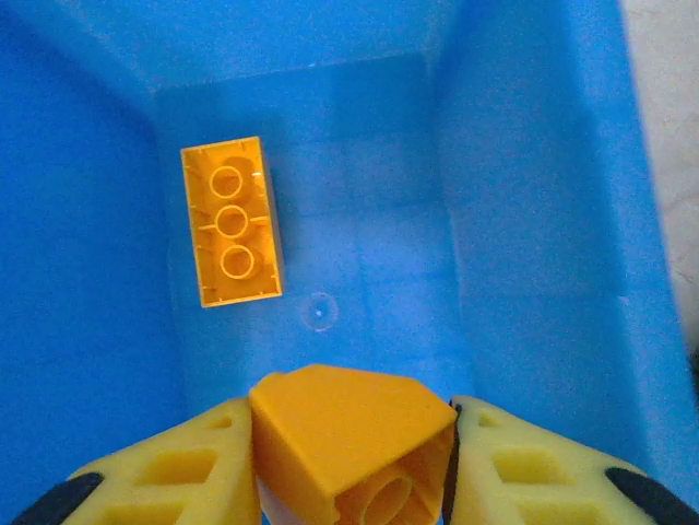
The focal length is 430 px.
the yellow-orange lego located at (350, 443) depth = 7.4 cm
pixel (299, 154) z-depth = 19.3 cm
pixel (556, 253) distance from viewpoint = 10.3 cm
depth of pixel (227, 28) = 15.9 cm
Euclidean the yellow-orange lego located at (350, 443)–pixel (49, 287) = 9.4 cm
